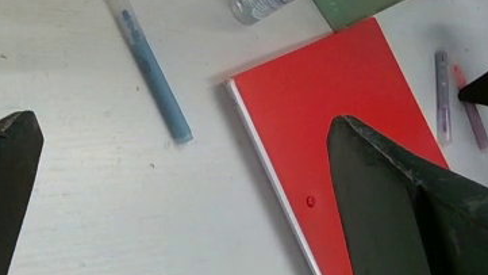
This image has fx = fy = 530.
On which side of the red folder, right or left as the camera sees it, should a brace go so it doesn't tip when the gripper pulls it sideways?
left
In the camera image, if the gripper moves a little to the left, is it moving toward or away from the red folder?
away from
